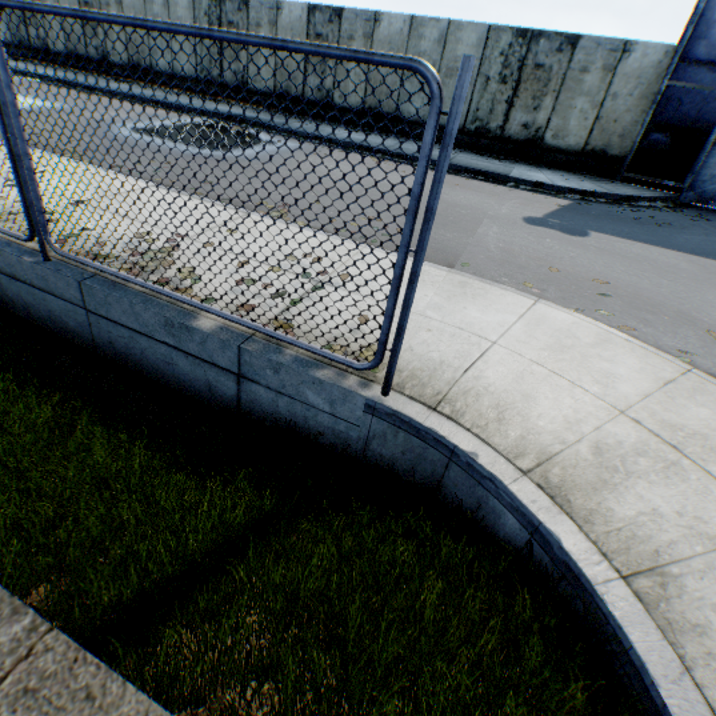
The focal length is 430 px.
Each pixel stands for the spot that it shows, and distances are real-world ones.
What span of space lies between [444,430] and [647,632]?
1.46 metres

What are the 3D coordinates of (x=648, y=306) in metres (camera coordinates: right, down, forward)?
(4.00, -0.74, 6.11)

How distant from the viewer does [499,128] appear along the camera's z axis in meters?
13.6

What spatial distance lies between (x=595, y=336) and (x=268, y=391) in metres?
3.48

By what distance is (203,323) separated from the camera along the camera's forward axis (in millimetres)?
3742

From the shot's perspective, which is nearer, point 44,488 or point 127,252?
point 44,488

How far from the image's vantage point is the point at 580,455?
125 inches

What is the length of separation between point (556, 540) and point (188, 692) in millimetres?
2055

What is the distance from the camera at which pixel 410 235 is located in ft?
8.59

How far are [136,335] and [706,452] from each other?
4.92 m

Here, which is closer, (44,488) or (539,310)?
(44,488)

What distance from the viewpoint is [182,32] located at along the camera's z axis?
249 cm

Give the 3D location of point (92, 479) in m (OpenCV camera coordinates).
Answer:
(-1.88, 0.85, 2.96)

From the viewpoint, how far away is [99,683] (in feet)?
5.52

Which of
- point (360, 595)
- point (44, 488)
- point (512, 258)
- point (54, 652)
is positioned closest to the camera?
point (54, 652)

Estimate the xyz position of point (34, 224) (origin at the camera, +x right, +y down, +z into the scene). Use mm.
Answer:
(-3235, -1337, 4008)

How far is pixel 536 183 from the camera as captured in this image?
37.4 feet

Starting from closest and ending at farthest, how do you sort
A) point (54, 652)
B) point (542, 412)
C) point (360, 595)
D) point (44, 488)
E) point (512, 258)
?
1. point (54, 652)
2. point (360, 595)
3. point (44, 488)
4. point (542, 412)
5. point (512, 258)

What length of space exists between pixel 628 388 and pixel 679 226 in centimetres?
882

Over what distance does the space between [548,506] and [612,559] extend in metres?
0.40

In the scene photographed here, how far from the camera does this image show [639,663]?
7.04 ft

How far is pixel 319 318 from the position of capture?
4121 mm

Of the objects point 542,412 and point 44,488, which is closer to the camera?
point 44,488
